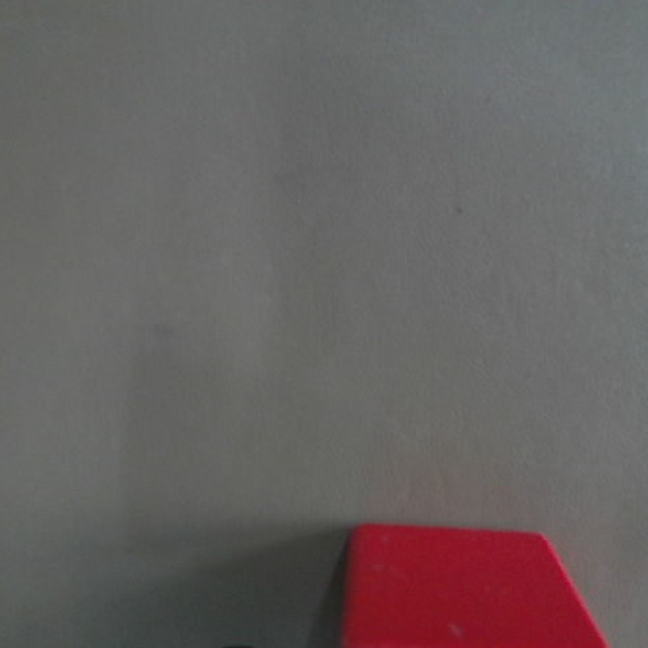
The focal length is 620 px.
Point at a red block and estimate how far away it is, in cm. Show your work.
Pixel: (427, 586)
Edge pixels: (347, 585), (573, 585)
Apparent size = 573 - 347 = 226 px
Actual size ≈ 4.9 cm
Distance from the camera = focal length * actual size / apparent size = 620 * 4.9 / 226 = 13.4 cm
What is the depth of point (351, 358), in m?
0.157
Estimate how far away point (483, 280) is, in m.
0.155
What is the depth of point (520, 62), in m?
0.149
